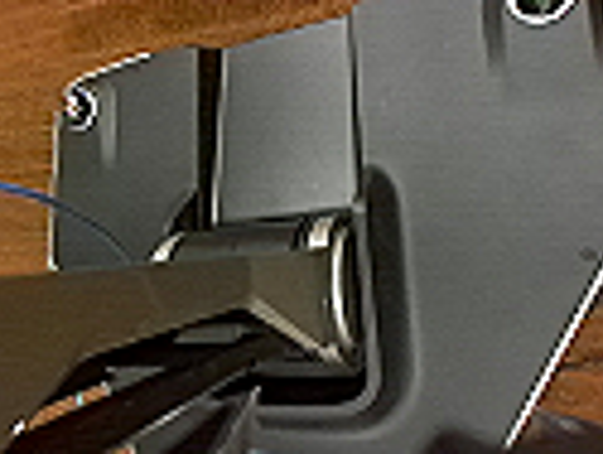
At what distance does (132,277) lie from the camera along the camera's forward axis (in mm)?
180

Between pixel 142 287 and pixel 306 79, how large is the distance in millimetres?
374

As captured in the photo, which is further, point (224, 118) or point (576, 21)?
point (224, 118)

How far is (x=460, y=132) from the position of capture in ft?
1.250

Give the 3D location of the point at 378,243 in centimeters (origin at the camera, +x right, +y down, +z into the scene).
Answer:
(6.9, 1.5, 38.7)

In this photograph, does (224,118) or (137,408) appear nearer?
(137,408)

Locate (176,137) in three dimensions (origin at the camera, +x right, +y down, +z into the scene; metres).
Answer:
(-0.145, -0.104, 0.518)

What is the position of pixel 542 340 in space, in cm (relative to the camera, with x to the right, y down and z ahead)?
(19.4, 9.1, 33.9)

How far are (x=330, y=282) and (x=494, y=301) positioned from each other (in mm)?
140

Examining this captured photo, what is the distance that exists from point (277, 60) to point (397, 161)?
216mm

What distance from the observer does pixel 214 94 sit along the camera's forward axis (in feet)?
1.739

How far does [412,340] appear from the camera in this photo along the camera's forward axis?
0.366m

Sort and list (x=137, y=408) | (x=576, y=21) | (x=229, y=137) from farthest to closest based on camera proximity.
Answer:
(x=229, y=137) > (x=576, y=21) > (x=137, y=408)

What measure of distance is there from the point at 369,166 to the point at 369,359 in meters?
0.174

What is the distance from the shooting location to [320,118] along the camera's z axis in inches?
18.80

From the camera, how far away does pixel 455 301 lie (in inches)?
14.19

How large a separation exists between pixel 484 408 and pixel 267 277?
0.720 ft

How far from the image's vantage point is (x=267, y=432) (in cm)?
39.1

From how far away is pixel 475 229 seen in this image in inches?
14.33

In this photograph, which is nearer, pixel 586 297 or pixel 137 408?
pixel 137 408

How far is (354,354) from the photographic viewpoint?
363 millimetres

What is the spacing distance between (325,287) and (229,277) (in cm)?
11.0

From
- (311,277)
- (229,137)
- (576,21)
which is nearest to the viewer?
(311,277)
